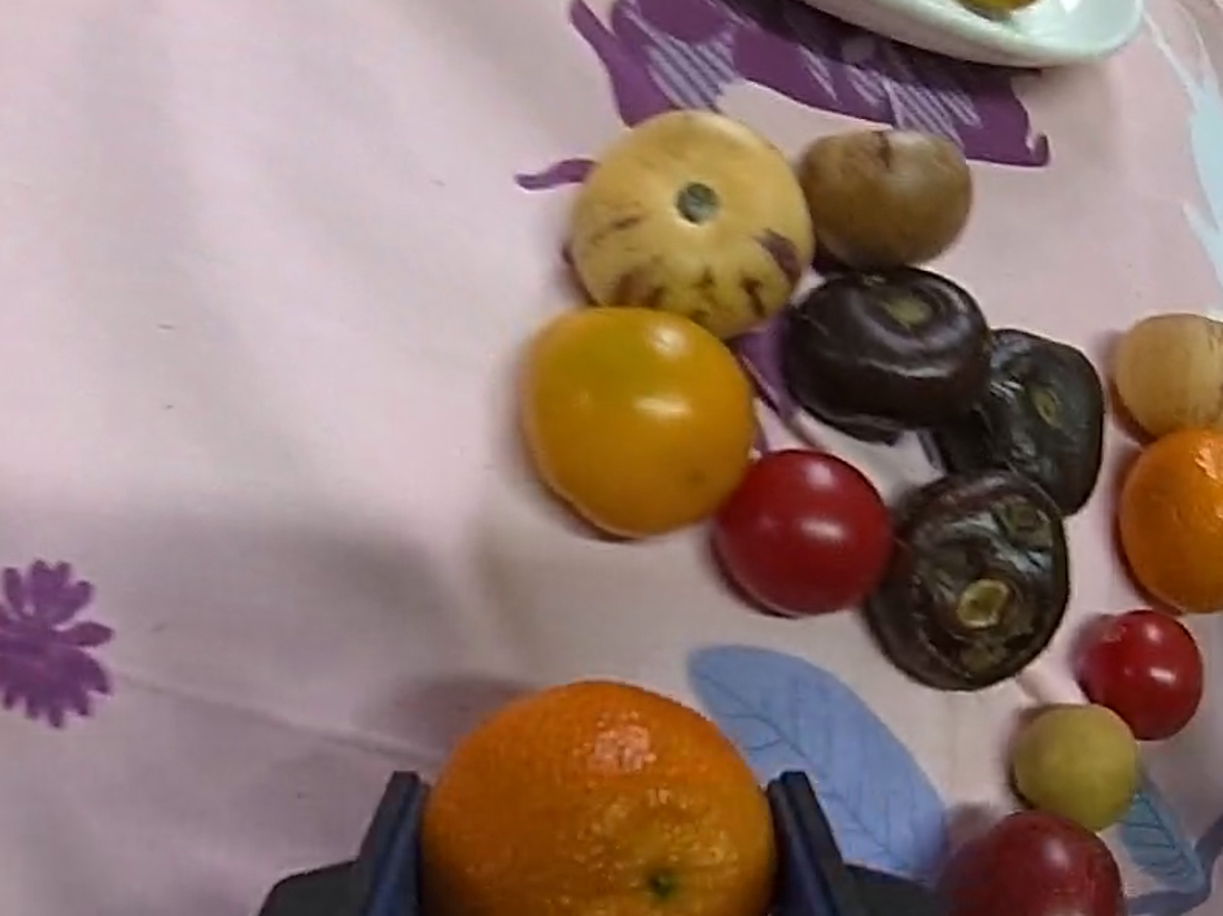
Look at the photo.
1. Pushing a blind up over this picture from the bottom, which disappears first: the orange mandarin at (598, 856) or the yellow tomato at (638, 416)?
the orange mandarin
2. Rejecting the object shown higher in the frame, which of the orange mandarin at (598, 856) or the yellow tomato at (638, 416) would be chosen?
the orange mandarin
